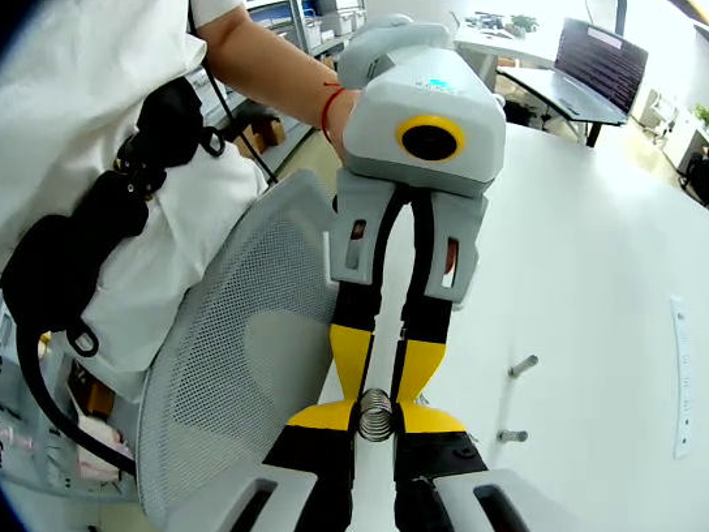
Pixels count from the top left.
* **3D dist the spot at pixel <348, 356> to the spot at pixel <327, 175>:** 64.8 inches.
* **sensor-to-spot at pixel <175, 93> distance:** 6.4 inches.
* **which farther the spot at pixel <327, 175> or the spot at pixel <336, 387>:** The spot at pixel <327, 175>.
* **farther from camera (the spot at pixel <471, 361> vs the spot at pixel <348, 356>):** The spot at pixel <471, 361>.
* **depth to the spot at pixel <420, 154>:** 4.3 inches.
